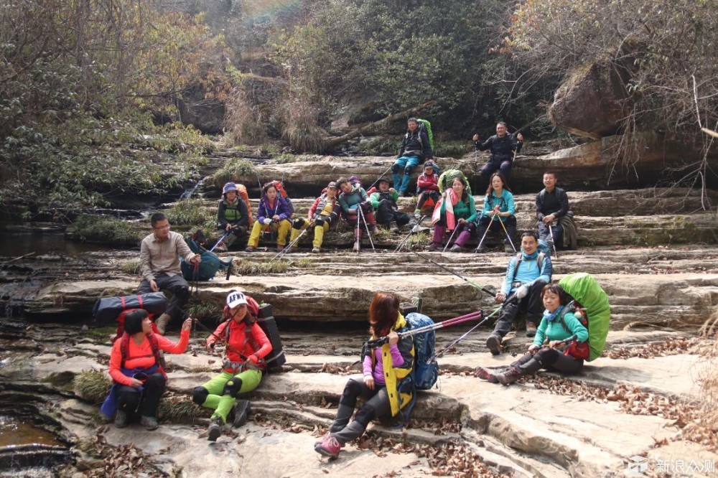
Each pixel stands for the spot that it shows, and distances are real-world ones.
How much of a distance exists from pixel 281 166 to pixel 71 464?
11.8 meters

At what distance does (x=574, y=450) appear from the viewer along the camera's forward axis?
4281mm

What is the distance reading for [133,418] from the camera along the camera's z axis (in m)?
6.46

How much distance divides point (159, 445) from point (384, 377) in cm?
272

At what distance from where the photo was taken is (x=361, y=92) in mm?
22219

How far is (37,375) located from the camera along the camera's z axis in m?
7.33

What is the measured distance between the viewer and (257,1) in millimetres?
30188

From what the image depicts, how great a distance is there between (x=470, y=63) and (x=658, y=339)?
14.8 meters

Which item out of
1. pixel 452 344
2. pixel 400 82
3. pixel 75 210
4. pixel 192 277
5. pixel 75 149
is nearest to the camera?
pixel 452 344

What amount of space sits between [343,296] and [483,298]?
2.29 metres

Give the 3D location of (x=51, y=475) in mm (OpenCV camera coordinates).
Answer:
(-3393, 2609, 5758)

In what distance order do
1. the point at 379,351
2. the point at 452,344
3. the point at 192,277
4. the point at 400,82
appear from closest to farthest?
the point at 379,351 < the point at 452,344 < the point at 192,277 < the point at 400,82

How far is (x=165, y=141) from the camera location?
12.9m

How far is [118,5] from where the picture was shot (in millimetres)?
10883

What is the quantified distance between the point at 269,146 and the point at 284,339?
12582 millimetres

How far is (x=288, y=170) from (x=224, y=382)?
10476mm

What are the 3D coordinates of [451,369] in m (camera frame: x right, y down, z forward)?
(1.22, 1.73, 6.93)

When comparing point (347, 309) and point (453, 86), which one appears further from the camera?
point (453, 86)

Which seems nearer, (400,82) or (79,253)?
(79,253)

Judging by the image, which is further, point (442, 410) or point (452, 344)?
point (452, 344)

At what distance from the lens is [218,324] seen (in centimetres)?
868

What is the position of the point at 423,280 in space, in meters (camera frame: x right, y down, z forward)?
(1.10, 0.71, 8.86)

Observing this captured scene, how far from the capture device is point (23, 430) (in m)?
6.56
